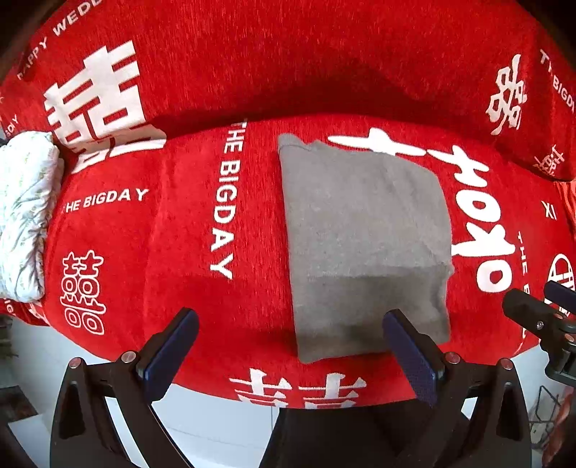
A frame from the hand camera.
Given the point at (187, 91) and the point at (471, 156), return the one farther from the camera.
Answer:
the point at (471, 156)
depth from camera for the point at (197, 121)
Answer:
about 375 mm
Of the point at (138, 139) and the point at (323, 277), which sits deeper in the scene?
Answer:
the point at (138, 139)
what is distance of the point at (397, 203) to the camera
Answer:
about 273 mm
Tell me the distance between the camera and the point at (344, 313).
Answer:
about 249 mm
